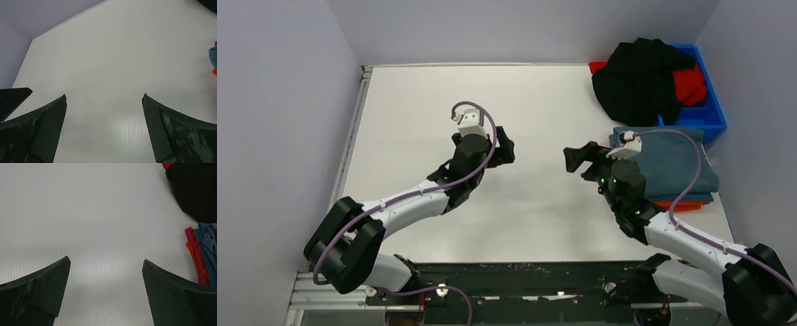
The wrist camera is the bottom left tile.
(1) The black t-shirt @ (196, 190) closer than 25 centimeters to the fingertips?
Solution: no
